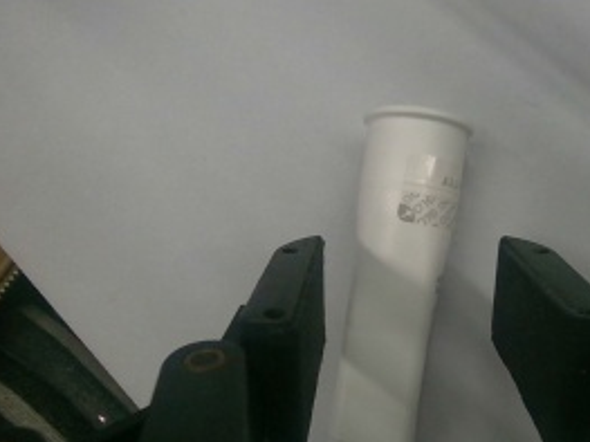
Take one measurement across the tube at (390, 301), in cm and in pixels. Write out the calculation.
Physical size ≈ 2.0 cm
Endpoints: (350, 294), (434, 310)
Apparent size = √((434 - 350)² + (310 - 294)²) = 86 px
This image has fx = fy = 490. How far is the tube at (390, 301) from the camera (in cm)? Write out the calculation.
Distance from the camera = focal length · physical size / apparent size = 490 · 2.0 / 86 = 11.4 cm
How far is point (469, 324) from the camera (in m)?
0.129
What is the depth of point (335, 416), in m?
0.114
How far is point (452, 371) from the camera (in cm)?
12.9
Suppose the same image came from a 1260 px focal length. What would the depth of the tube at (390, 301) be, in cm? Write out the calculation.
Distance from the camera = focal length · physical size / apparent size = 1260 · 2.0 / 86 = 29.3 cm
